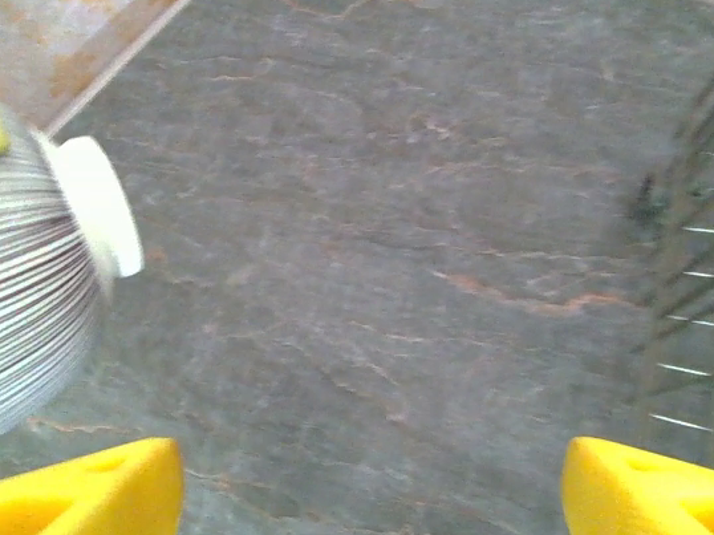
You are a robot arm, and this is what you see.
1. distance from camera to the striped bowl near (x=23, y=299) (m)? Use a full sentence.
The z-distance from the camera to the striped bowl near (x=23, y=299) is 0.132 m.
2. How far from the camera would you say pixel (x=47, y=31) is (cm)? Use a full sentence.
Pixel (x=47, y=31) is at a depth of 50.0 cm.
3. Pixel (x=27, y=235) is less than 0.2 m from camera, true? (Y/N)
Y
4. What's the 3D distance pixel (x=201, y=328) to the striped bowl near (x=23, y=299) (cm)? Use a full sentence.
The Euclidean distance from pixel (x=201, y=328) to the striped bowl near (x=23, y=299) measures 25.6 cm.
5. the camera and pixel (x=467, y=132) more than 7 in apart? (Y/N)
Y
